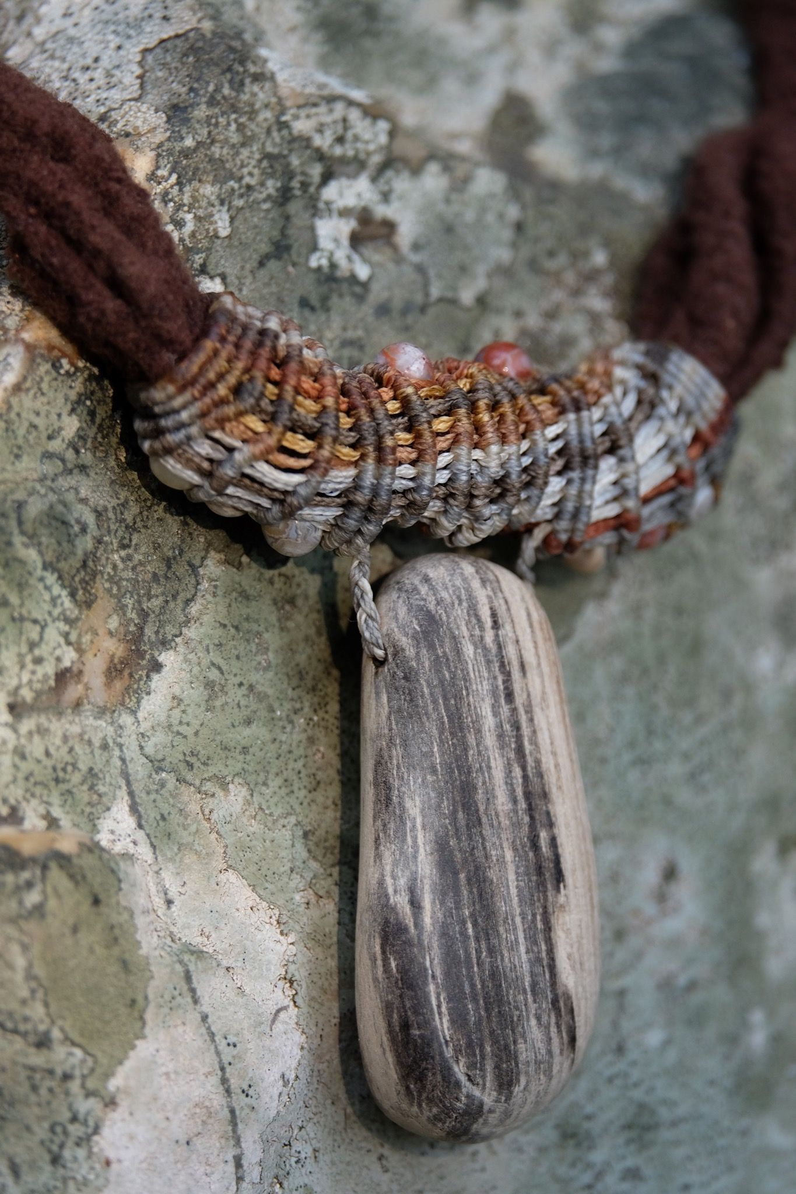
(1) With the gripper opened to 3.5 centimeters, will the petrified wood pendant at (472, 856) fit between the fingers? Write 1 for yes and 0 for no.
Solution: 1
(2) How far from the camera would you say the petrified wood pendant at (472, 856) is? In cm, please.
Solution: I'd estimate 14.4 centimeters.
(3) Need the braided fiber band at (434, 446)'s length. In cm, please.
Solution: around 5.5 centimeters
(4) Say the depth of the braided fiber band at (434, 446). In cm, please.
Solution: The braided fiber band at (434, 446) sits about 14.4 centimeters away.
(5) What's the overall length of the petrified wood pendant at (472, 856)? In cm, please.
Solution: Around 5.4 centimeters long.
